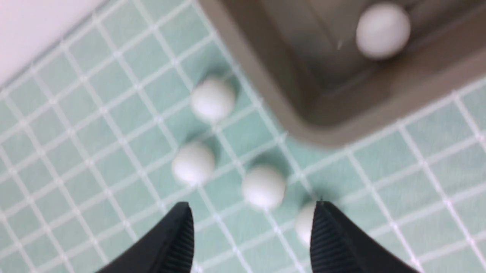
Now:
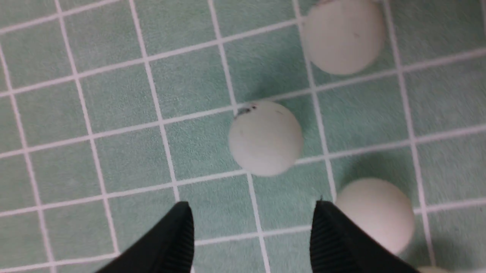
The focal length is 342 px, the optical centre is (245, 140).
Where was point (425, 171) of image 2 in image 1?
[296, 164]
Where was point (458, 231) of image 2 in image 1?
[329, 194]
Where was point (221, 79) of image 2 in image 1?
[166, 145]
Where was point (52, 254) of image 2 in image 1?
out of view
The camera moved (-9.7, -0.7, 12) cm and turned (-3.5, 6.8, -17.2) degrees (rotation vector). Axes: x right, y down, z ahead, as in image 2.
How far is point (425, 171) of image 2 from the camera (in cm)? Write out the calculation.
Same point in image 1: (296, 164)
Lens distortion: small
With the camera's turn undone = (296, 164) rotated by (3.5, -6.8, 17.2) degrees = (249, 151)
Shift in x = 249 - 425 = -176 px
Pixels from centre = 249 - 245 = 4 px
Depth = (focal length * move right - pixels from centre * move ahead) / shift = (342 * (-9.7) - 4 * 12) / (-176) = (-3317.4 - 48) / (-176) = -3365.4 / (-176) = 19.1 cm
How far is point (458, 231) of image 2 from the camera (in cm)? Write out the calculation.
Same point in image 1: (329, 194)
Lens distortion: small
With the camera's turn undone = (329, 194) rotated by (3.5, -6.8, 17.2) degrees = (271, 188)
Shift in x = 271 - 458 = -187 px
Pixels from centre = 271 - 245 = 26 px
Depth = (focal length * move right - pixels from centre * move ahead) / shift = (342 * (-9.7) - 26 * 12) / (-187) = (-3317.4 - 312) / (-187) = -3629.4 / (-187) = 19.4 cm
